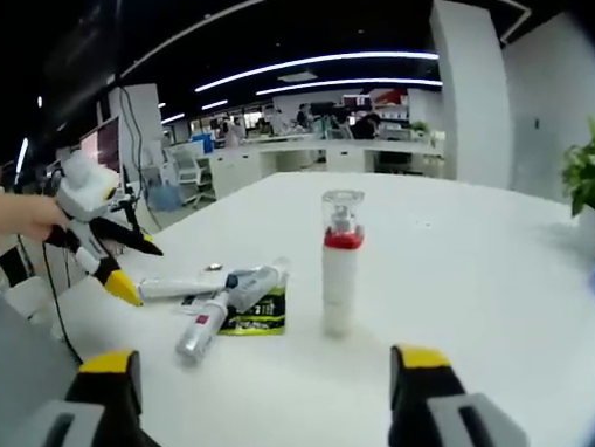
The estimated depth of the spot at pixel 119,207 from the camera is 53.3 centimeters.
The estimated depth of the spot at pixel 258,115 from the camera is 530.8 centimeters.
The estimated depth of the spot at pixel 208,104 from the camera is 506.6 centimeters.
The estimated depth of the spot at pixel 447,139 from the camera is 237.9 centimeters.
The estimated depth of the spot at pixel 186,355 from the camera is 22.4 centimeters.
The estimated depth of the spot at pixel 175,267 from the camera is 44.8 centimeters.
